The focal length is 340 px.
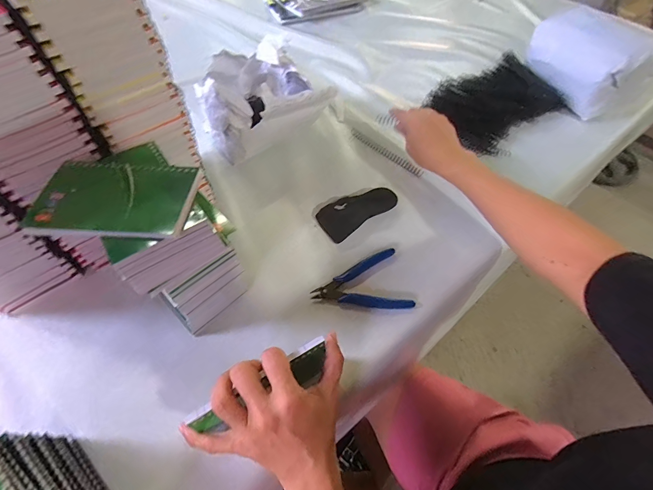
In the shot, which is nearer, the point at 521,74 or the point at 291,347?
the point at 291,347

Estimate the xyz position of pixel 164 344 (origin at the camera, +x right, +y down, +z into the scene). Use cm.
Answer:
(-18.6, 11.4, 38.8)

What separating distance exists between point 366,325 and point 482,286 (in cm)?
17.0

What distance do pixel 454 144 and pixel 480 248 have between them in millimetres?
143

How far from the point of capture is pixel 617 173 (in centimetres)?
163.9

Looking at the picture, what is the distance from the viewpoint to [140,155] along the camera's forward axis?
0.372 metres

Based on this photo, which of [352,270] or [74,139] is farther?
[352,270]

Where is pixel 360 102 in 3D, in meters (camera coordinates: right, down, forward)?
(0.063, -0.269, 0.636)

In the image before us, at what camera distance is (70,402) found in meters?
0.349

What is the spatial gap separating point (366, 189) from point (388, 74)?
13.66 inches

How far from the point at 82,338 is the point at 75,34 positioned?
12.28 inches

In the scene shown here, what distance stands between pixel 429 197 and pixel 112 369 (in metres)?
0.468

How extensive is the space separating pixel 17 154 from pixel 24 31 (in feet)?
0.346

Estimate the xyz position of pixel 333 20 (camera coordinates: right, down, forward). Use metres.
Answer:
(0.017, -0.541, 0.813)

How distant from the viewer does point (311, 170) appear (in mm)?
542

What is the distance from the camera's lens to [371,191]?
0.505 m

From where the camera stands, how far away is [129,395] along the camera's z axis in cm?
35.7

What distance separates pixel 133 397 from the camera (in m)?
0.357

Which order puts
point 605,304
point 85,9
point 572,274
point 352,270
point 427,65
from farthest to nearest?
1. point 427,65
2. point 352,270
3. point 572,274
4. point 605,304
5. point 85,9

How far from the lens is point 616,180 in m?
1.627

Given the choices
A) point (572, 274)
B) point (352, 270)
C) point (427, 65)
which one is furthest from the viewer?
point (427, 65)

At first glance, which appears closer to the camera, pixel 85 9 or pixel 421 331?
pixel 85 9

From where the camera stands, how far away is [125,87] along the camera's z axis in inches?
12.91
